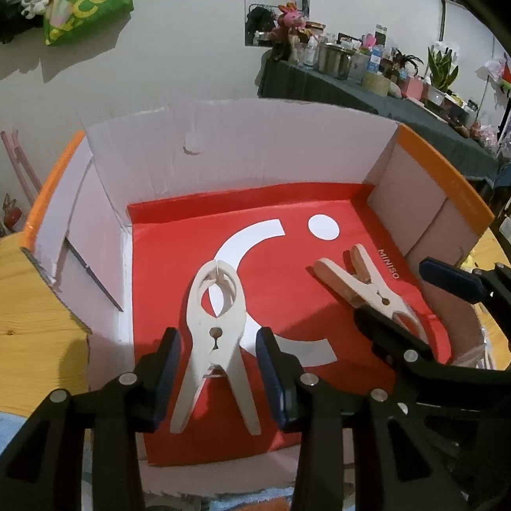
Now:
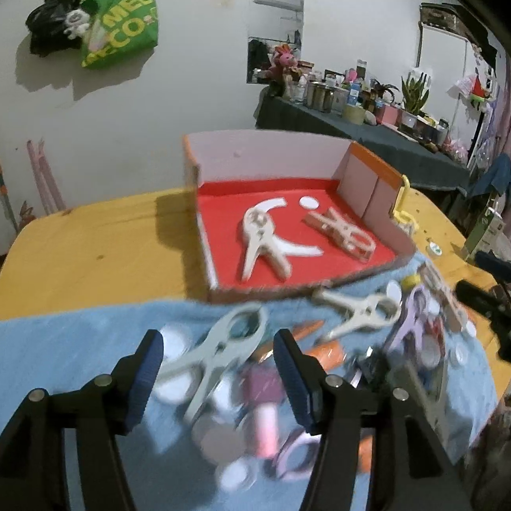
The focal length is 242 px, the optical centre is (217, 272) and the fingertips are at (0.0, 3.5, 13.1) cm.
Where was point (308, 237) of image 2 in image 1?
[316, 317]
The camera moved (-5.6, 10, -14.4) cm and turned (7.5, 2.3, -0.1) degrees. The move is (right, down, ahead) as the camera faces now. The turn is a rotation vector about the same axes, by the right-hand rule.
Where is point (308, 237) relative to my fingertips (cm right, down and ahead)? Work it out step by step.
Same point in image 1: (316, 317)
Lens distortion: small
Without the rotation = (316, 317) rotated by (-7.5, -2.3, 0.1) degrees = (308, 350)
Disparity in y = 350 - 237 = 113 px
Pixels from centre = 350 - 272 = 78 px
Depth = (focal length * move down - pixels from centre * move ahead) / disparity = (242 * 10 - 78 * (-14.4)) / 113 = (2420 - (-1123.2)) / 113 = 3543.2 / 113 = 31.4 cm
Right of the camera ~ 12.5 cm
Down from the camera ~ -4.8 cm
Offset = (right, down, depth) - fingertips = (12.5, -4.8, 31.4) - (0.0, 3.5, 13.1) = (12.5, -8.3, 18.3) cm
Between the fingers? no
